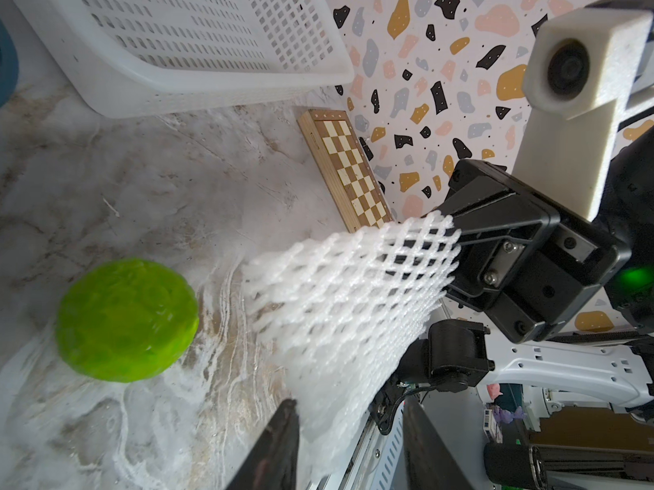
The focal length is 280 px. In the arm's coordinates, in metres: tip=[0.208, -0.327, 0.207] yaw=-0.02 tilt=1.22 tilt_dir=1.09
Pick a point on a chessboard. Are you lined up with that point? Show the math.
Chessboard: at (331, 139)
Going straight down, the gripper lands at: (148, 421)
Offset right in the image ≈ 0.125 m
Offset up in the image ≈ 0.376 m
Image right, in the arm's axes = (cos(yaw), sin(yaw)) = (cos(-0.02), sin(-0.02)) = (1.000, -0.020)
Image up, in the arm's axes = (-sin(yaw), cos(yaw)) = (0.020, 1.000)
Move = offset right × image right + offset up × image up = 0.125 × (1.000, -0.020) + 0.376 × (0.020, 1.000) = (0.133, 0.373) m
New position = tip + move = (0.208, -0.327) + (0.133, 0.373) = (0.341, 0.046) m
Length of the move = √(0.133² + 0.373²) = 0.396 m
Lined up (within 0.02 m)? 0.396 ≥ 0.02, so no
